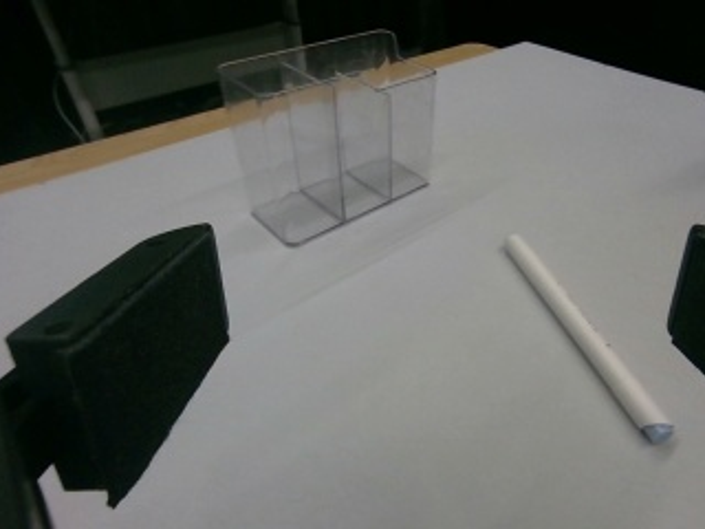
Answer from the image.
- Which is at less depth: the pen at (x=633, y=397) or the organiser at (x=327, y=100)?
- The pen.
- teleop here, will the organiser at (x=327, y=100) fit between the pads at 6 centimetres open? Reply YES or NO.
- NO.
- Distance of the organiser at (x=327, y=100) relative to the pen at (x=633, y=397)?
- Around 22.1 centimetres.
